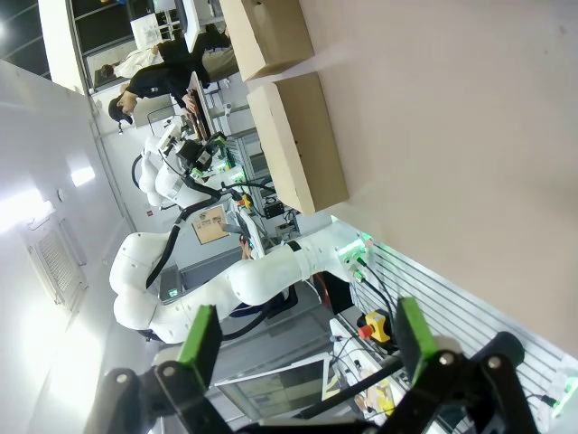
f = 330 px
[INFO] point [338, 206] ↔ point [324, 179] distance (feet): 0.3
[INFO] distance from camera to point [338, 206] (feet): 2.2
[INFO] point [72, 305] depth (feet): 8.1
